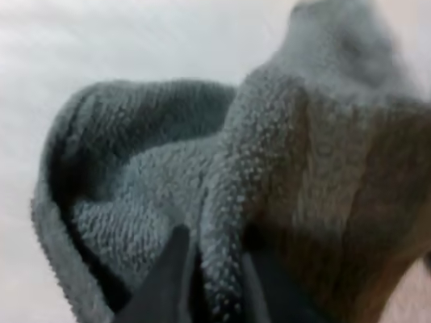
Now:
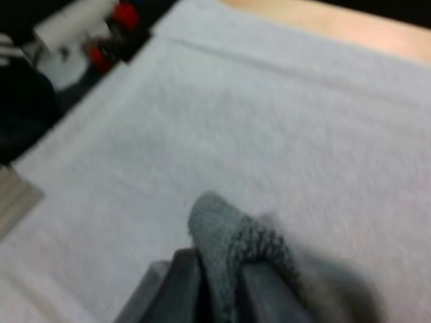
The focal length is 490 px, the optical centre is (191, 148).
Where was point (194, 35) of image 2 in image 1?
out of view
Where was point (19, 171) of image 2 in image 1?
out of view
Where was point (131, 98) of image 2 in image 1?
out of view
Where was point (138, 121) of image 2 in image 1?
out of view
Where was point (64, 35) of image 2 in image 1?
out of view
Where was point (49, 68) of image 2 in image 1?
out of view
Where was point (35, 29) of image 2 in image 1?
out of view
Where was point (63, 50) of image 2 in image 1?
out of view
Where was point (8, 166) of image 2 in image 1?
out of view
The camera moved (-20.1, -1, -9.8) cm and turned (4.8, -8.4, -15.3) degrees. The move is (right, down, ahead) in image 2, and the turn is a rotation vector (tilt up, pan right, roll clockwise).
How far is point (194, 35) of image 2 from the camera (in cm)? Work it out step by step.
In image 1: out of view, so can't triangulate
Depth by eye ≈ 69.0 cm
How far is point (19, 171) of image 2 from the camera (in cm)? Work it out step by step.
In image 1: out of view, so can't triangulate
Depth by eye ≈ 61.0 cm
